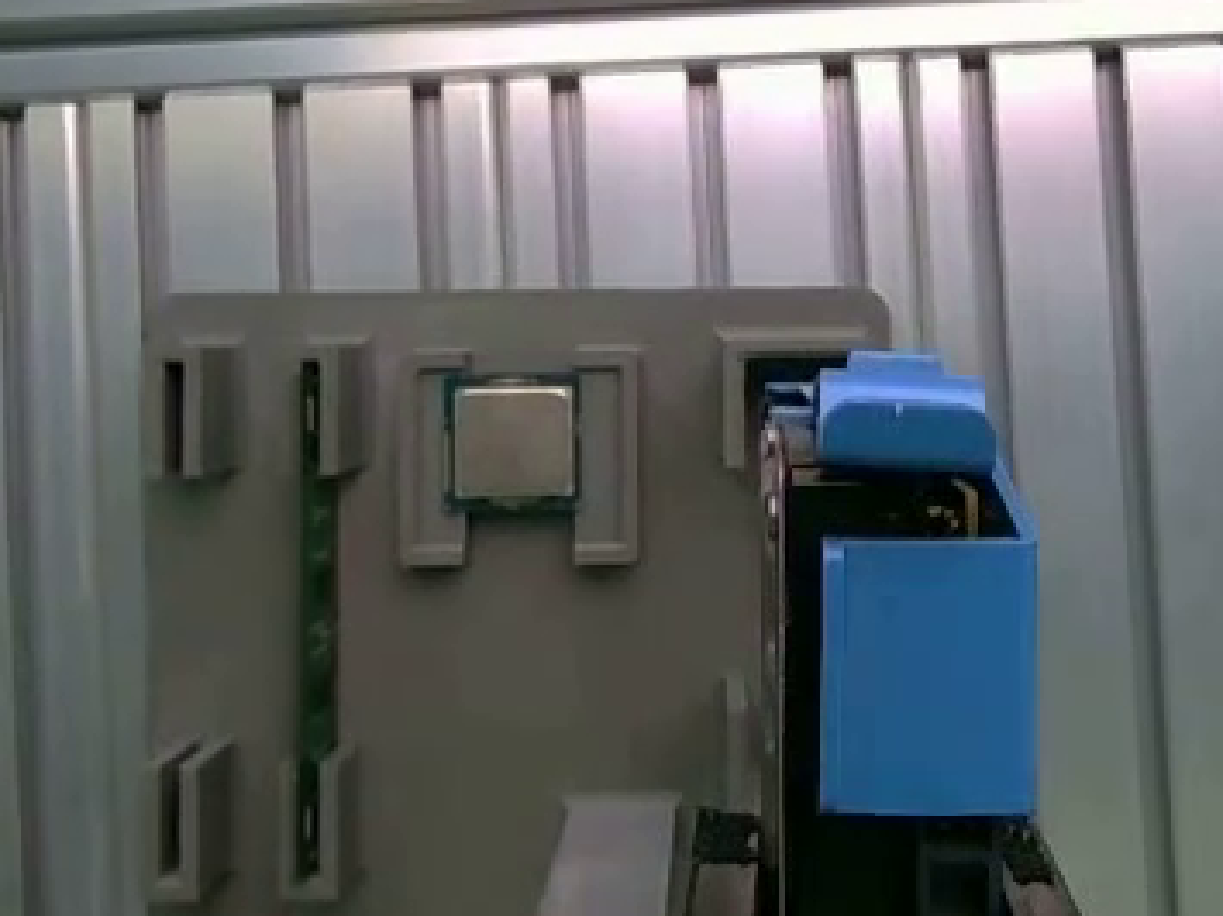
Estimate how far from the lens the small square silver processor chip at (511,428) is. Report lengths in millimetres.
about 362 millimetres
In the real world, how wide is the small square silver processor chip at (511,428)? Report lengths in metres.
about 0.034 metres
